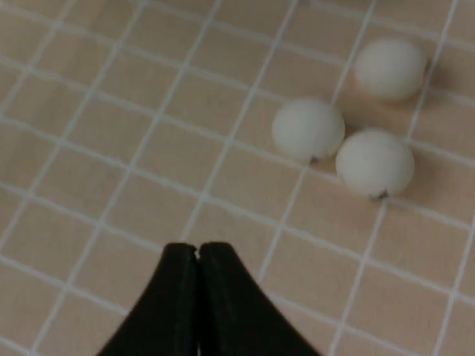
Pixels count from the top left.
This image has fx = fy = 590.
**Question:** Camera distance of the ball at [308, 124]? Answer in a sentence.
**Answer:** That's 31.7 centimeters.

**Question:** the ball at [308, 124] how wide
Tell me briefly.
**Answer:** Probably around 3.8 centimeters.

